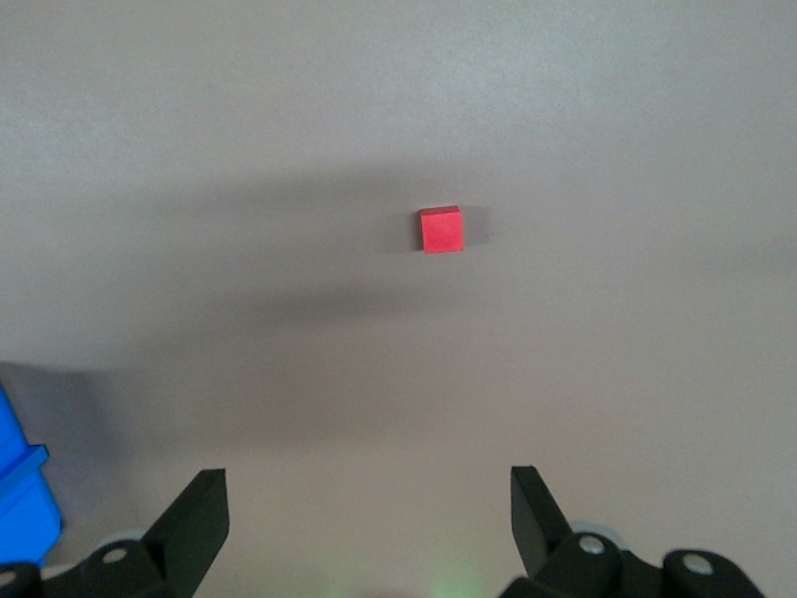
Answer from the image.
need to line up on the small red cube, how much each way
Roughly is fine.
5 cm right and 10 cm up should do it.
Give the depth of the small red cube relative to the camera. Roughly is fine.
Around 43 cm.
